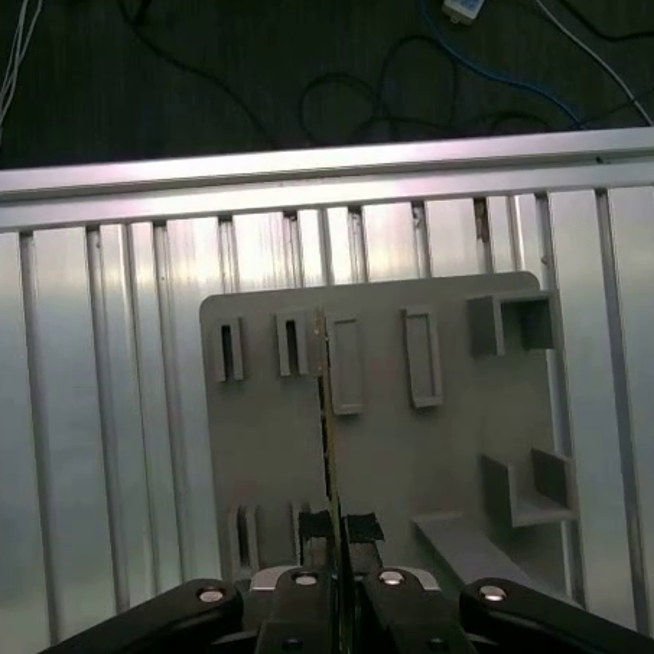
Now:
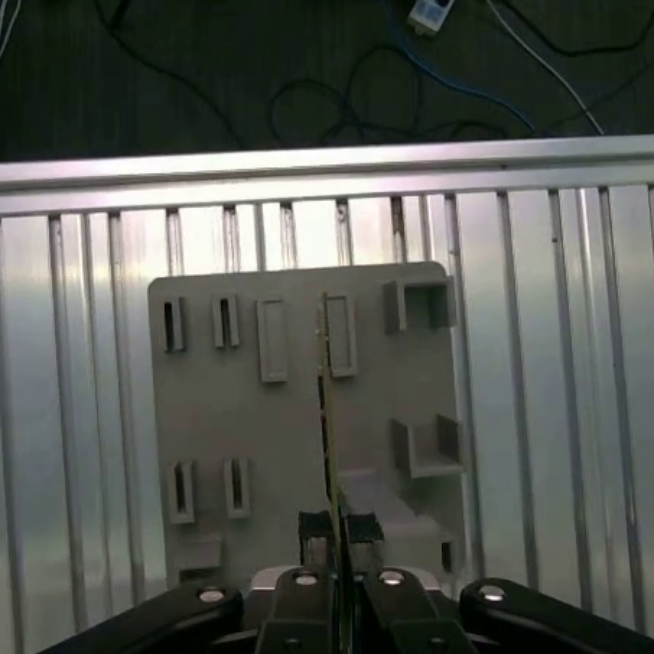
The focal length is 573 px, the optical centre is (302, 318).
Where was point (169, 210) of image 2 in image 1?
[222, 217]
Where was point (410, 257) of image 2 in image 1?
[497, 267]
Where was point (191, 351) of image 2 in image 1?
[251, 380]
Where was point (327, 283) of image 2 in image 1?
[405, 299]
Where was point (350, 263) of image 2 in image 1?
[428, 275]
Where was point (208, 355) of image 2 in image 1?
[271, 385]
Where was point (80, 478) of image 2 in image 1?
[126, 525]
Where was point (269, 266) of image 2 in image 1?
[337, 280]
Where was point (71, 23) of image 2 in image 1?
[93, 21]
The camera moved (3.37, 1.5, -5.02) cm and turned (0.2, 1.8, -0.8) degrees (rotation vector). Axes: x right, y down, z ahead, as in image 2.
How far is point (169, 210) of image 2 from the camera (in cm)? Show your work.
Same point in image 1: (222, 217)
Lens distortion: small
With the camera's turn undone = (222, 217) rotated by (-0.2, -1.8, 0.8) degrees = (205, 217)
Parallax in x = 205 − 169 = 36 px
Pixels from centre = 205 − 302 = -97 px
Depth = (focal length × move right − pixels from centre × move ahead) / parallax = (573 × 3.37 − (-97) × (-5.02)) / 36 = (1931.01 − 486.94) / 36 = 1444.07 / 36 = 40.1 cm
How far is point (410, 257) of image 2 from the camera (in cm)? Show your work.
Same point in image 1: (497, 267)
Lens distortion: small
With the camera's turn undone = (497, 267) rotated by (-0.2, -1.8, 0.8) degrees = (478, 272)
Parallax in x = 478 − 410 = 68 px
Pixels from centre = 478 − 302 = 176 px
Depth = (focal length × move right − pixels from centre × move ahead) / parallax = (573 × 3.37 − 176 × (-5.02)) / 68 = (1931.01 − (-883.52)) / 68 = 2814.53 / 68 = 41.4 cm
